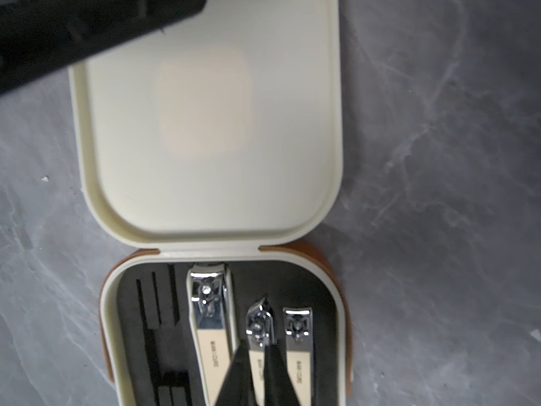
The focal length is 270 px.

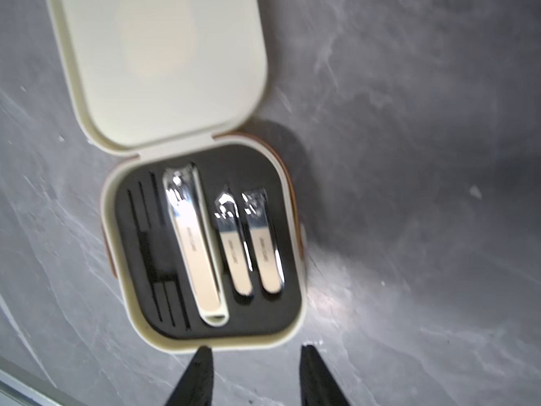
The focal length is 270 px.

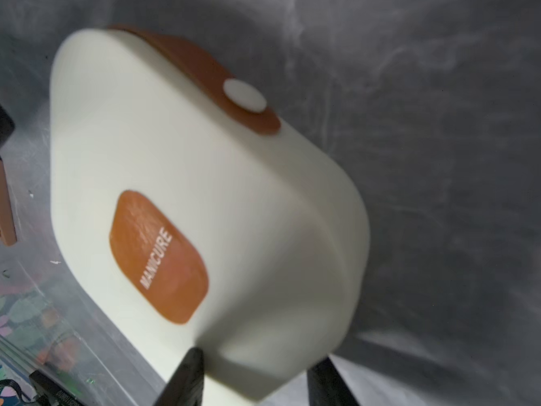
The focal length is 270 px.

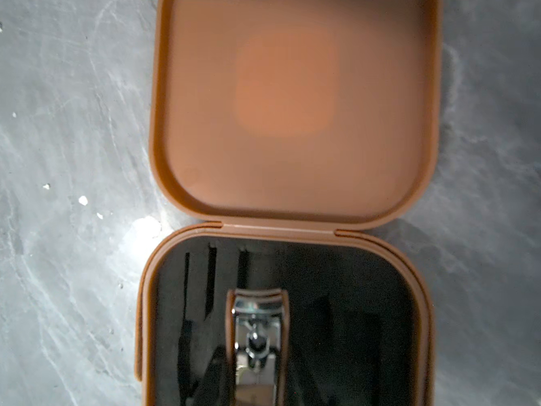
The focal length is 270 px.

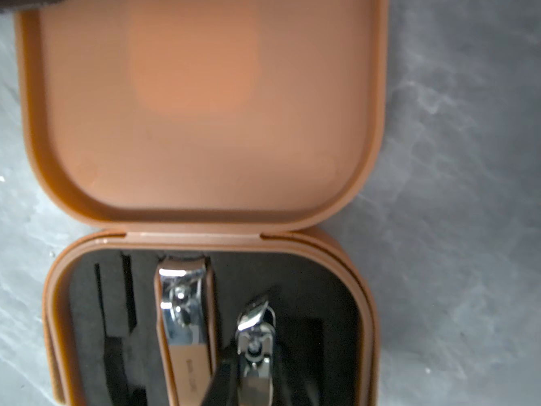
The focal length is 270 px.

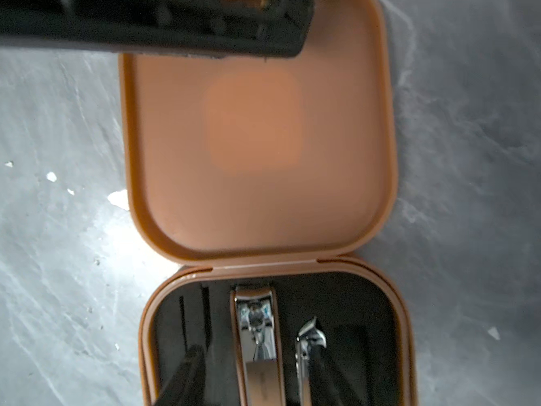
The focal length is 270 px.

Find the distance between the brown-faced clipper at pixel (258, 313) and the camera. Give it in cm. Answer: The picture puts the brown-faced clipper at pixel (258, 313) at a depth of 10.7cm.
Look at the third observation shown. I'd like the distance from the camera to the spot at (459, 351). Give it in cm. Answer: The camera sees the spot at (459, 351) at a depth of 8.1cm.
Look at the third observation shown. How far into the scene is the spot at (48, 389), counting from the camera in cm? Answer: Relative to the camera, the spot at (48, 389) sits at a depth of 30.9cm.
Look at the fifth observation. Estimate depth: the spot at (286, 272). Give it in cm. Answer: In camera coordinates, the spot at (286, 272) has a depth of 8.2cm.
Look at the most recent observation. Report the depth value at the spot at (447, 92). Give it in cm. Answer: The estimated depth of the spot at (447, 92) from the camera is 12.2cm.
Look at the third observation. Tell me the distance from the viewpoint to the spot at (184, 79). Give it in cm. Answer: The estimated depth of the spot at (184, 79) from the camera is 6.6cm.
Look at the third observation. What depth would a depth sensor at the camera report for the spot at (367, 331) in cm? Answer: The spot at (367, 331) sits 9.1cm from the camera.
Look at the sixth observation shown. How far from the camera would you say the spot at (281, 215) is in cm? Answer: The distance from the camera to the spot at (281, 215) is 11.6cm.
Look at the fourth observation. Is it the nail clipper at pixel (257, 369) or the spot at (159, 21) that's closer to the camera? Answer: When the nail clipper at pixel (257, 369) and the spot at (159, 21) are compared by distance to the camera, the closer is the nail clipper at pixel (257, 369).
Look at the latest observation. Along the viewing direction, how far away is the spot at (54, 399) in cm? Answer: The distance between the lens and the spot at (54, 399) is 12.6cm.
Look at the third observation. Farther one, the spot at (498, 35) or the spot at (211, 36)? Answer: Of the spot at (498, 35) and the spot at (211, 36), the one farther from the camera is the spot at (211, 36).
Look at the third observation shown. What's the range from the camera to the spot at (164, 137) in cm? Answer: The estimated depth of the spot at (164, 137) from the camera is 6.6cm.
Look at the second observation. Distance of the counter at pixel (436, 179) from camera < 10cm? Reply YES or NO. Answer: NO
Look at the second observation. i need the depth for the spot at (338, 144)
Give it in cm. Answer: The spot at (338, 144) sits 14.4cm from the camera.
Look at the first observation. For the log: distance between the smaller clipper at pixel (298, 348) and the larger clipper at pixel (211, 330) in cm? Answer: Between the smaller clipper at pixel (298, 348) and the larger clipper at pixel (211, 330), the distance is 3.8cm.
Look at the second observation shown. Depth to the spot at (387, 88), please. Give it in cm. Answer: Relative to the camera, the spot at (387, 88) sits at a depth of 13.9cm.
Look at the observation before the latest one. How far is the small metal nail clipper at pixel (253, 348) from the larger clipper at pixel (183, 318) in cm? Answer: Measured point to point, the small metal nail clipper at pixel (253, 348) and the larger clipper at pixel (183, 318) are 2.2cm apart.
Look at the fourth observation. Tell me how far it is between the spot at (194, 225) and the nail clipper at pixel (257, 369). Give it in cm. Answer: As the crow flies, the spot at (194, 225) to the nail clipper at pixel (257, 369) is 5.7cm.
